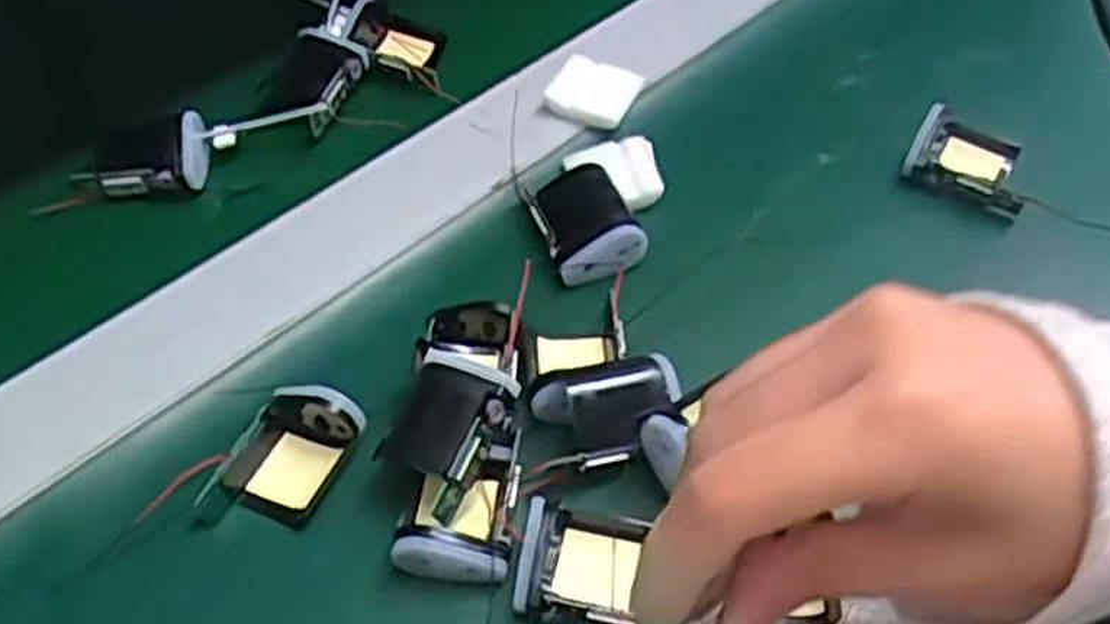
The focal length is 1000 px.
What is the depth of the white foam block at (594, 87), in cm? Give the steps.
Endpoints: (554, 76), (631, 106)
Physical size ≈ 3.7 cm
Size in the image = sqrt((631 - 554)^2 + (106 - 76)^2) = 83 px
Distance from the camera = focal length * physical size / size in the image = 1000 * 3.7 / 83 = 44.6 cm
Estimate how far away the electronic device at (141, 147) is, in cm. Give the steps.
Endpoints: (86, 172), (209, 172)
Physical size ≈ 5.2 cm
Size in the image = 209 - 86 = 123 px
Distance from the camera = focal length * physical size / size in the image = 1000 * 5.2 / 123 = 42.3 cm
